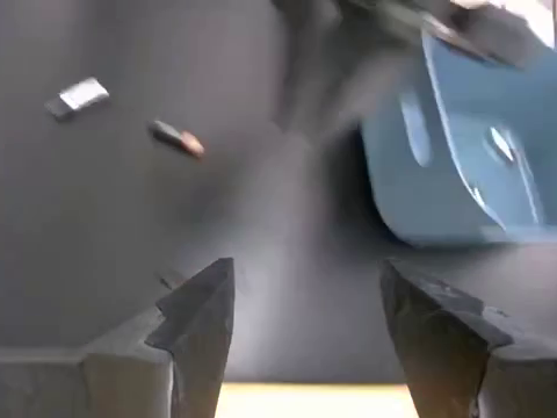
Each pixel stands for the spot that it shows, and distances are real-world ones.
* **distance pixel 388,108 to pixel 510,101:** 22.1 cm.
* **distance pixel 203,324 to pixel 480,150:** 47.3 cm.
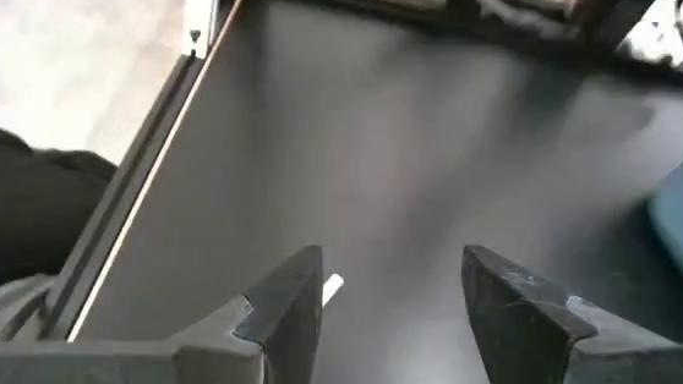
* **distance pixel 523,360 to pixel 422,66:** 34.9 cm.
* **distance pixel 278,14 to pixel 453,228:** 27.5 cm.
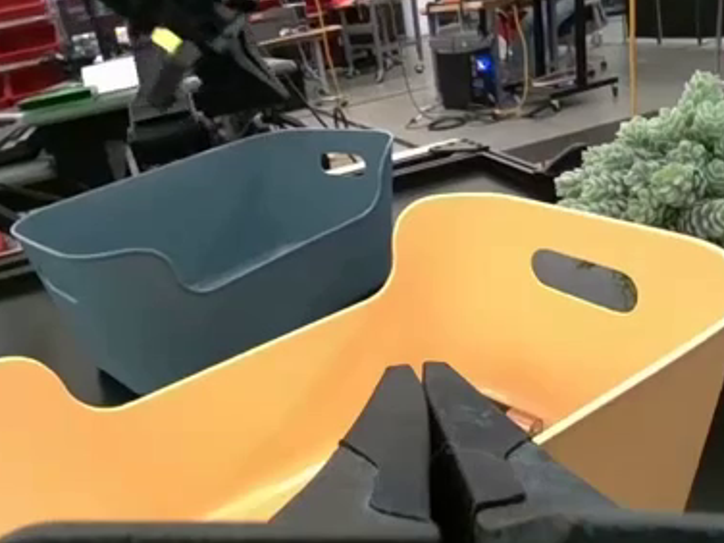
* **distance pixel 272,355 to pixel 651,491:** 17.7 cm.
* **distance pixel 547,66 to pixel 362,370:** 472.5 cm.
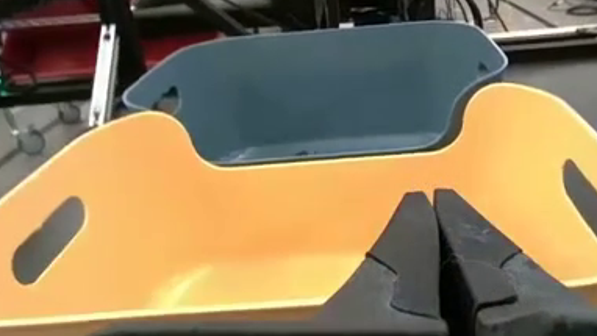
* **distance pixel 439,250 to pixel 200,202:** 26.1 cm.
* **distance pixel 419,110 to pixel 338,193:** 20.9 cm.
